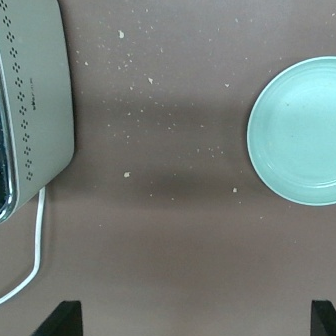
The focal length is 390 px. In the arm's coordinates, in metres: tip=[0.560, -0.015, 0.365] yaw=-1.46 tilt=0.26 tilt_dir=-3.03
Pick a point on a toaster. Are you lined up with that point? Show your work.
Toaster: at (24, 98)
Spot straight below the gripper: (213, 114)
Error right in the picture ≈ -0.174 m
Error up in the picture ≈ 0.052 m
Picture right, in the arm's axes = (cos(yaw), sin(yaw)) = (cos(-1.46), sin(-1.46)) = (0.111, -0.994)
Picture up, in the arm's axes = (-sin(yaw), cos(yaw)) = (0.994, 0.111)
Move = error right × picture right + error up × picture up = -0.174 × (0.111, -0.994) + 0.052 × (0.994, 0.111) = (0.032, 0.179) m
Target = tip + move = (0.560, -0.015) + (0.032, 0.179) = (0.592, 0.164) m
Distance to move = √(0.032² + 0.179²) = 0.182 m
Lined up (within 0.02 m)? 0.182 ≥ 0.02, so no
